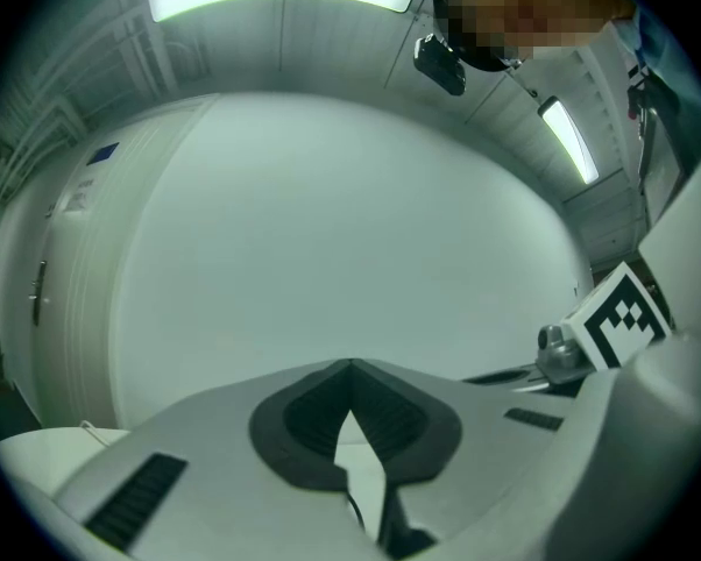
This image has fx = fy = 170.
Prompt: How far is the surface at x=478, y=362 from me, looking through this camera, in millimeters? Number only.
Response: 507

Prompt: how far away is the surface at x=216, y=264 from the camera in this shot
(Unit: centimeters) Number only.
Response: 37.5

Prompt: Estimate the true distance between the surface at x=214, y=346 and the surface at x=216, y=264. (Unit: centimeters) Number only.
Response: 19.8

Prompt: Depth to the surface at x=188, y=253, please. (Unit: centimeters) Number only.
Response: 35.9

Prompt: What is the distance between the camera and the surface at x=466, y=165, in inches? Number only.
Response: 30.7

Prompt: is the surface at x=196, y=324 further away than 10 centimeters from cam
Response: Yes.

